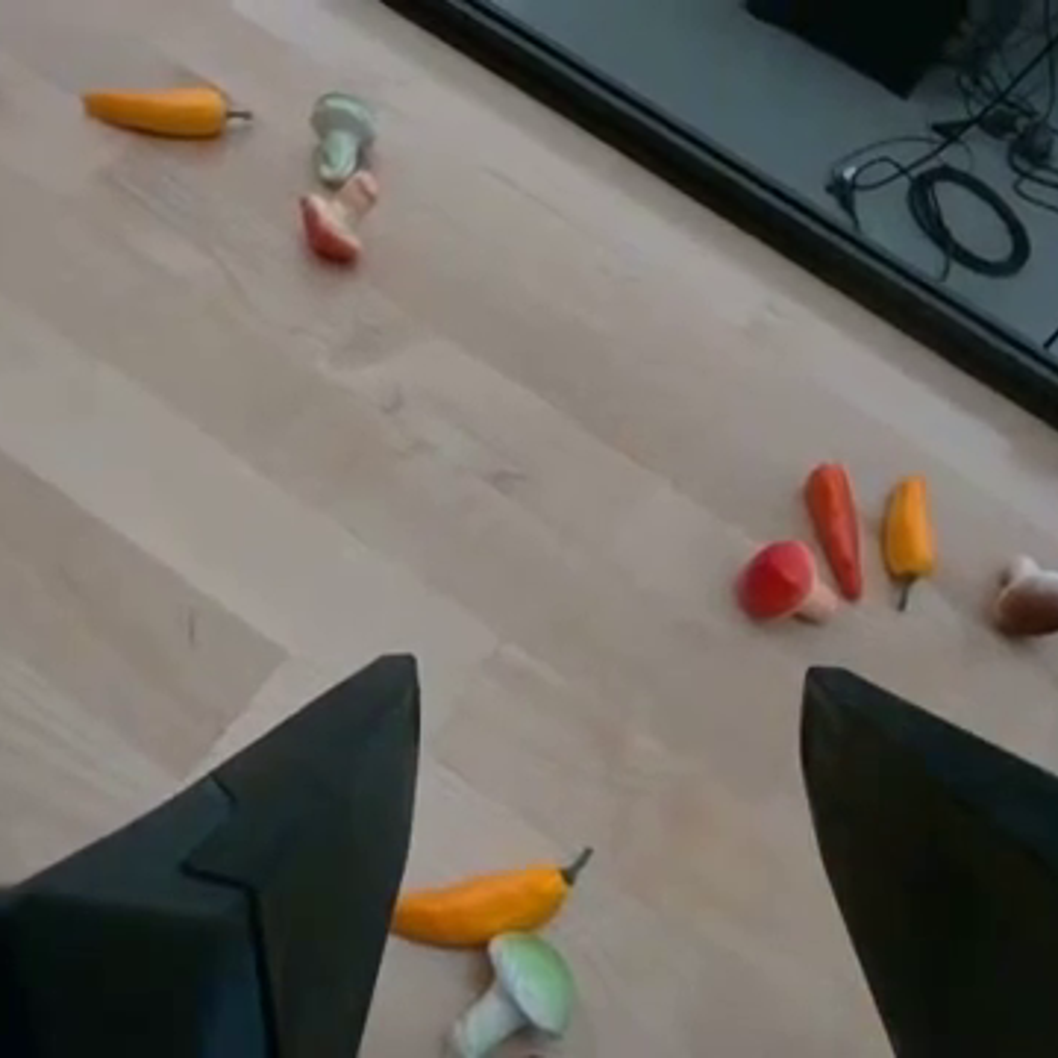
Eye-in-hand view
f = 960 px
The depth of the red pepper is 37 centimeters.
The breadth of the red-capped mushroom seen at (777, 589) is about 3 centimeters.
